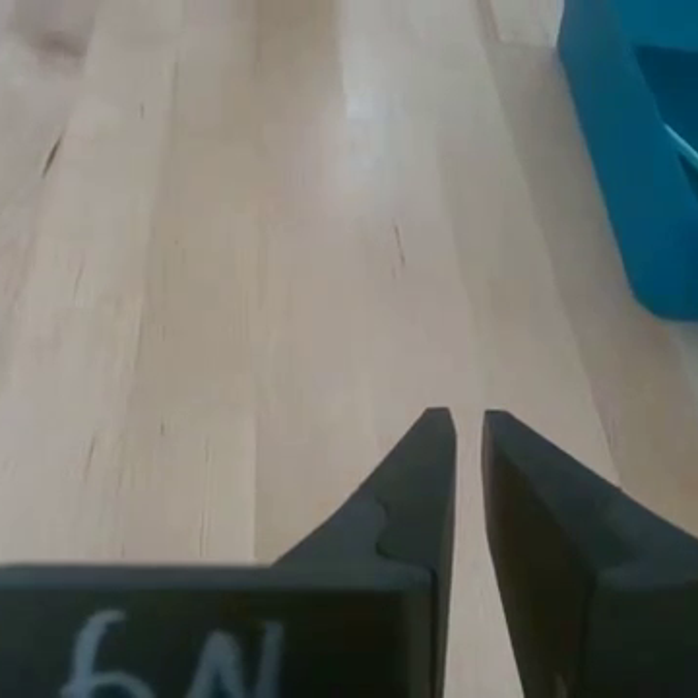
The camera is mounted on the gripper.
Question: To aim at the blue tray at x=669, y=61, where should the TCP go, across and up or down? Answer in millimetres. Digits only. Positive means left and down.
Answer: -171, -87

Question: If the end effector travels 200 mm straight along where it's pointed, does it stop short of the blue tray?
Answer: yes

